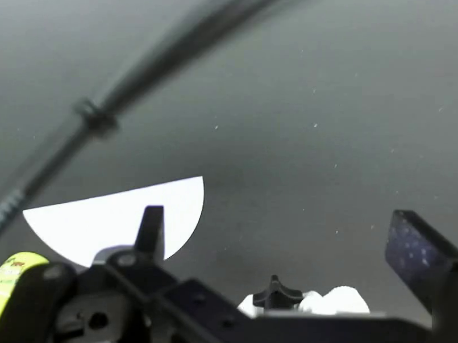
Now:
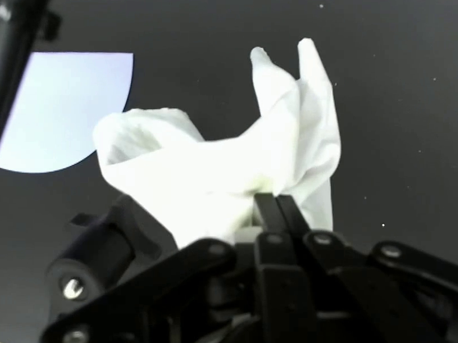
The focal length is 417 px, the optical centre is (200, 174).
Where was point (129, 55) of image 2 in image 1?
[199, 177]
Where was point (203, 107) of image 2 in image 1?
[255, 197]
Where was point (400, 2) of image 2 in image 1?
[363, 114]
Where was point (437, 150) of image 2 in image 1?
[408, 190]
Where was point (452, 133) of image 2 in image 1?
[414, 178]
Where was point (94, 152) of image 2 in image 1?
[183, 244]
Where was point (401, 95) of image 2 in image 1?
[378, 163]
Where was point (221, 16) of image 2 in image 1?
[256, 142]
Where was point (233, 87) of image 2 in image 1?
[273, 181]
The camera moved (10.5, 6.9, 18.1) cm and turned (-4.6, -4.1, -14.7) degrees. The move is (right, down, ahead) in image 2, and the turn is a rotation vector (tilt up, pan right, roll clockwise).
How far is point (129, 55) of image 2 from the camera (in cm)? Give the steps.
Same point in image 1: (199, 177)
Lens distortion: small
Without the rotation = (199, 177) rotated by (4.6, 4.1, 14.7) degrees = (232, 147)
Disparity in x = 232 - 129 = 103 px
Pixels from centre = 232 - 200 = 32 px
Depth = (focal length * move right - pixels from centre * move ahead) / disparity = (417 * 10.5 - 32 * 18.1) / 103 = (4378.5 - 579.2) / 103 = 3799.3 / 103 = 36.9 cm
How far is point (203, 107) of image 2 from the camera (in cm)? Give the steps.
Same point in image 1: (255, 197)
Lens distortion: small
Without the rotation = (255, 197) rotated by (4.6, 4.1, 14.7) degrees = (282, 181)
Disparity in x = 282 - 203 = 79 px
Pixels from centre = 282 - 200 = 82 px
Depth = (focal length * move right - pixels from centre * move ahead) / disparity = (417 * 10.5 - 82 * 18.1) / 79 = (4378.5 - 1484.2) / 79 = 2894.3 / 79 = 36.6 cm
